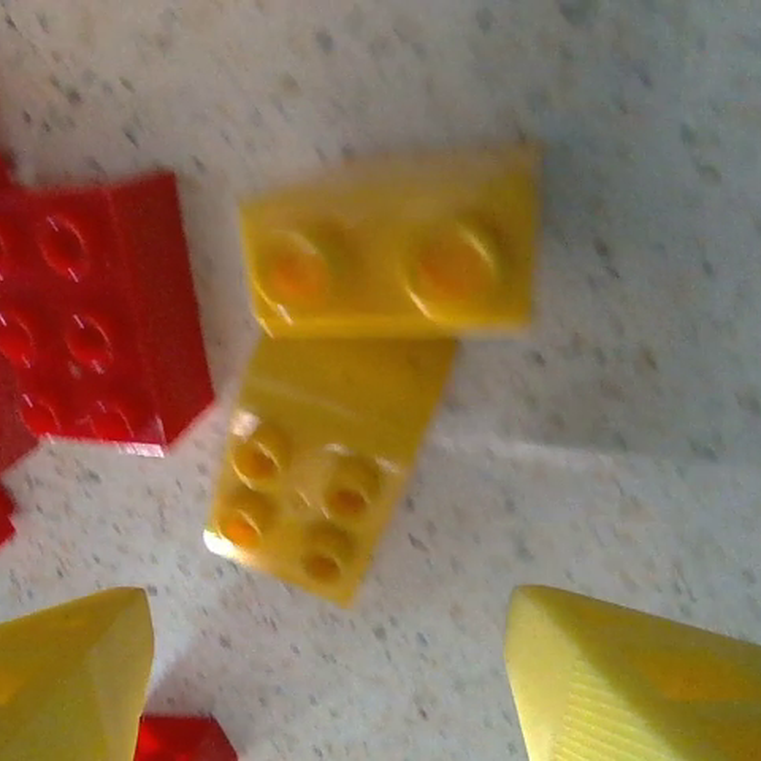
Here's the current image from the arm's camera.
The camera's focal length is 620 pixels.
To slide the red lego at <84, 268> until it touches the bigger yellow lego at <398, 246>, which way, right or left, must the red lego at <84, 268> be pushed as seen in the image?
right

In a horizontally flipped copy of this image, which side of the red lego at <84, 268> would the small yellow lego at <332, 416> be on, right or left?
left

After a quarter turn clockwise of the image, which of the bigger yellow lego at <398, 246> or the small yellow lego at <332, 416> lies closer to the right edge?
the bigger yellow lego

Would it be correct to say the bigger yellow lego at <398, 246> sits farther from the lens than the red lego at <84, 268>?
no

Treated as a south-up map, would the small yellow lego at <332, 416> lie to the south of the red lego at <84, 268>?
no

